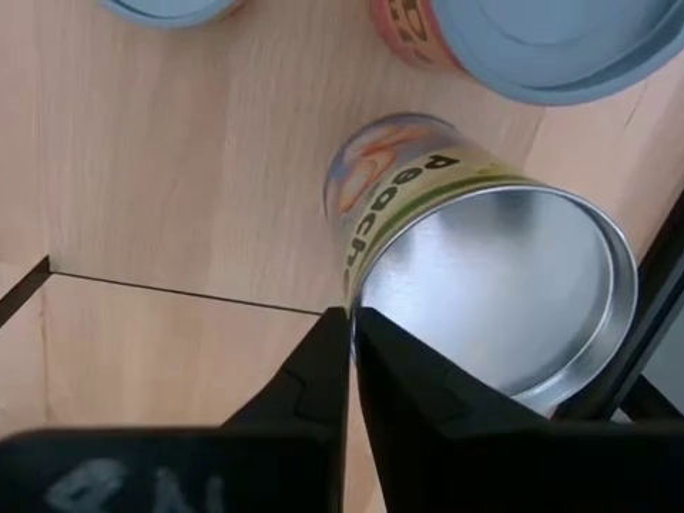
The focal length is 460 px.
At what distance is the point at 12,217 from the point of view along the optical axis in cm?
23.1

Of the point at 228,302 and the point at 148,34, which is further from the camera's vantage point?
the point at 228,302

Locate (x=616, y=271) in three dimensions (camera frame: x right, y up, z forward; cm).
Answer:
(7.4, -0.4, 13.3)

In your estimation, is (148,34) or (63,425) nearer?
(148,34)

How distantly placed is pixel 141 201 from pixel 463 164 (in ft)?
0.58

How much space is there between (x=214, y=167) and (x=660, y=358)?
28.3 cm

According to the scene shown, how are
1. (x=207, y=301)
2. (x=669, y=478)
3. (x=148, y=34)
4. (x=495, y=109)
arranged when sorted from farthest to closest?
(x=207, y=301)
(x=495, y=109)
(x=148, y=34)
(x=669, y=478)

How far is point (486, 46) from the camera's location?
101mm

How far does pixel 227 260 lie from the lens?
254 millimetres

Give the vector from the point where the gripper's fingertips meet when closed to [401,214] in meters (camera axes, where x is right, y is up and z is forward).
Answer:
(0.013, 0.029, 0.001)

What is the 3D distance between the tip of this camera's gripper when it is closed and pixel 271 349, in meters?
0.18

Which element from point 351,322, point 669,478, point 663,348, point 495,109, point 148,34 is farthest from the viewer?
point 663,348

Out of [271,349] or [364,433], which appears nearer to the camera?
[271,349]

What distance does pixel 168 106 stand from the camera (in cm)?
21.7

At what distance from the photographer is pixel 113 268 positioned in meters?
0.25

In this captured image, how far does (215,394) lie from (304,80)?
7.78 inches

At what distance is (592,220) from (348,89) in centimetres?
13.5

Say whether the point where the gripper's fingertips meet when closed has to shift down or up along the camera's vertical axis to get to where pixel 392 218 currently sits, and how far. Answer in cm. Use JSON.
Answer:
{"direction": "up", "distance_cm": 2.8}

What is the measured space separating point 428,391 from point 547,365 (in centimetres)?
9.1

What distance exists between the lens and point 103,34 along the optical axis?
202 mm

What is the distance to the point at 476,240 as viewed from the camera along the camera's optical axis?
0.13 meters

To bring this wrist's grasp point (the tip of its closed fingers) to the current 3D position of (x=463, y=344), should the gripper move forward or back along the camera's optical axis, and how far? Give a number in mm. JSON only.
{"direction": "forward", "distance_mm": 32}

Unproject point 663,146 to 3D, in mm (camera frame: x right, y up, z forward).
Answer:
(164, 57, 251)

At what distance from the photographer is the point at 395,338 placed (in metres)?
0.09

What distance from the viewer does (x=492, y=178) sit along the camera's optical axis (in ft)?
0.36

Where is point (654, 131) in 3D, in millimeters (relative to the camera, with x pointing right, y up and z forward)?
(157, 63, 247)

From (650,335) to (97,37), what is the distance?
0.34 metres
